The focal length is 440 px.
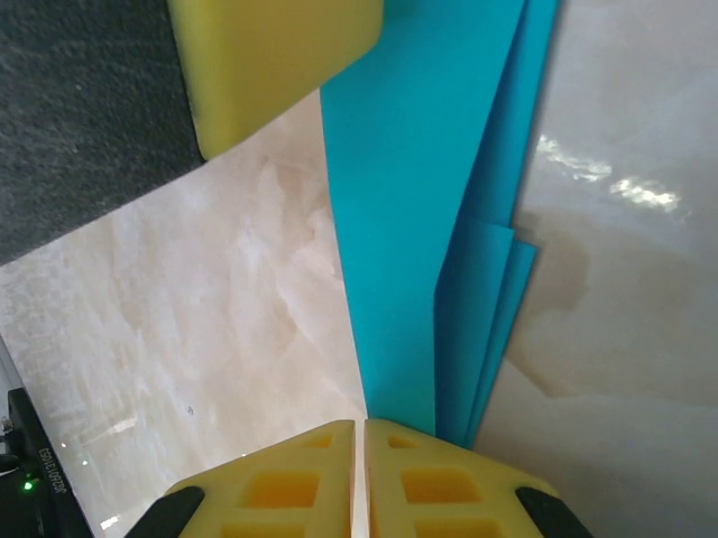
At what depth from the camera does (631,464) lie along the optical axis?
0.067 m

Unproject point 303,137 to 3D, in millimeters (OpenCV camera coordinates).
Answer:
(-13, -33, 105)

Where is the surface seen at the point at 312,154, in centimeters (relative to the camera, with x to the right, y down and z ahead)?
(-1.1, -2.8, 10.4)

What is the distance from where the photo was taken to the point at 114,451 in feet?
0.745

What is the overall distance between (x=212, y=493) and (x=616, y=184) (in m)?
0.073

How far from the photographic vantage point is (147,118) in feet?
0.146

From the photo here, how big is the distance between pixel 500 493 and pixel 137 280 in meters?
0.165

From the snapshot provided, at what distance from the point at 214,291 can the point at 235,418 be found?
4.2 cm

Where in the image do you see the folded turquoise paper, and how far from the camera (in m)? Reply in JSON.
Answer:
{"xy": [415, 224], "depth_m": 0.084}

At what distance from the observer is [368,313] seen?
9.4cm

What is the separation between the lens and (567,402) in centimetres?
7.2

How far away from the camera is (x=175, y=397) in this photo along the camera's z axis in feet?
0.557

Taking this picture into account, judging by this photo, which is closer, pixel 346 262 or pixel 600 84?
pixel 600 84

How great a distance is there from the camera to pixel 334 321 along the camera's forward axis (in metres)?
0.106

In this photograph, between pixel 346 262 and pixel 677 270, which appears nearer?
pixel 677 270

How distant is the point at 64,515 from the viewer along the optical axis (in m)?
0.296
